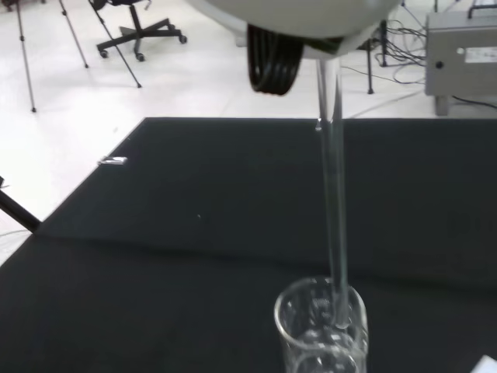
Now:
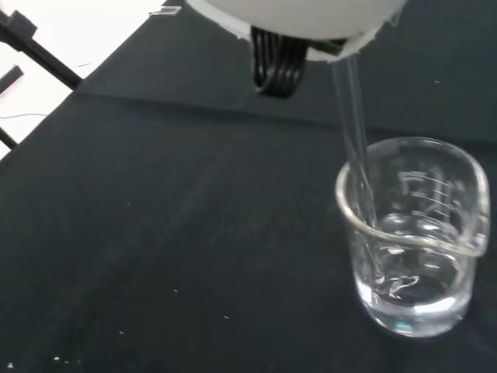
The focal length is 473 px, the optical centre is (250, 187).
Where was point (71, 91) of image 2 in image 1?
[30, 233]
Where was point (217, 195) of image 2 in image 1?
[172, 321]
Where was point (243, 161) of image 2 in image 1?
[192, 291]
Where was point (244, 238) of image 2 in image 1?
[198, 356]
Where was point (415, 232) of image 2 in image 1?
[326, 342]
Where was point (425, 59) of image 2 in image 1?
[322, 207]
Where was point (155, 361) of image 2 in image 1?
out of view
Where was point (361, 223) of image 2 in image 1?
[289, 337]
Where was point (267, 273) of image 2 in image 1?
out of view
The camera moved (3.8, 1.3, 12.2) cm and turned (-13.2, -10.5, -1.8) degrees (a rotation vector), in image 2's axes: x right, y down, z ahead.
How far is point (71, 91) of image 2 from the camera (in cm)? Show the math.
Match in image 1: (30, 233)
Lens distortion: small
With the camera's turn undone = (30, 233) rotated by (13.2, 10.5, 1.8) degrees = (128, 119)
Disparity in x = 128 - 71 = 57 px
Pixels from centre = 128 - 250 = -122 px
Depth = (focal length * move right - pixels from centre * move ahead) / disparity = (473 * 3.8 - (-122) * 12.2) / 57 = (1797.4 - (-1488.4)) / 57 = 3285.8 / 57 = 57.6 cm
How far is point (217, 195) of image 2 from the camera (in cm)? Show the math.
Match in image 1: (172, 321)
Lens distortion: small
With the camera's turn undone = (172, 321) rotated by (13.2, 10.5, 1.8) degrees = (259, 206)
Disparity in x = 259 - 217 = 42 px
Pixels from centre = 259 - 250 = 9 px
Depth = (focal length * move right - pixels from centre * move ahead) / disparity = (473 * 3.8 - 9 * 12.2) / 42 = (1797.4 - 109.8) / 42 = 1687.6 / 42 = 40.2 cm
